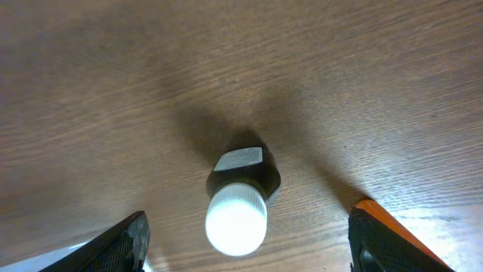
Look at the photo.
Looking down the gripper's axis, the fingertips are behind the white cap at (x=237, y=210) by 2 centimetres.
